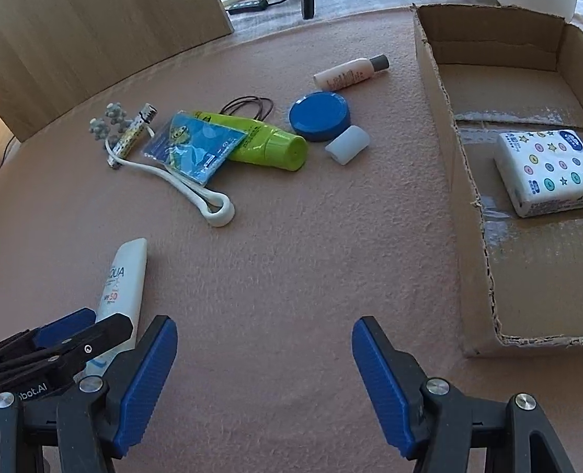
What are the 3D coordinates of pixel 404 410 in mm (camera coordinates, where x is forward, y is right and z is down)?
(68, 29, 43)

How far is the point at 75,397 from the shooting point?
6.1 centimetres

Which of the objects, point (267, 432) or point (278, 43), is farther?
point (278, 43)

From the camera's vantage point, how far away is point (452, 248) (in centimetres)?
18.3

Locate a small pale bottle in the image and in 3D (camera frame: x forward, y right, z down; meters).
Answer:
(351,72), at (0.255, 0.055, -0.144)

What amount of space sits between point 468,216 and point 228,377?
167 mm

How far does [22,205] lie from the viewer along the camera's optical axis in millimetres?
383

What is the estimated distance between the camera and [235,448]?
0.541ft

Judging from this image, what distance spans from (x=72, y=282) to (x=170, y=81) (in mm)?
284

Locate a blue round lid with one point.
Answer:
[322,116]

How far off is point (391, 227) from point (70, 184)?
0.38 metres

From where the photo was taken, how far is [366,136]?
8.88 inches

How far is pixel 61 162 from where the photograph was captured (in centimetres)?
38.8

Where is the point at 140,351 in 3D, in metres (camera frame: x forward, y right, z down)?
(0.087, -0.046, 0.036)

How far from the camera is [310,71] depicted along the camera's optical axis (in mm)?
293

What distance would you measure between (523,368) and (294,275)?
157 mm

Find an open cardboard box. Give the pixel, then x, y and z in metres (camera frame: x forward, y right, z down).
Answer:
(470, 214), at (0.135, 0.084, -0.010)

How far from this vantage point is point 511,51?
20.9cm

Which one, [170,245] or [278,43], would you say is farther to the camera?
[278,43]

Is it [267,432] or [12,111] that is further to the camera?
[12,111]
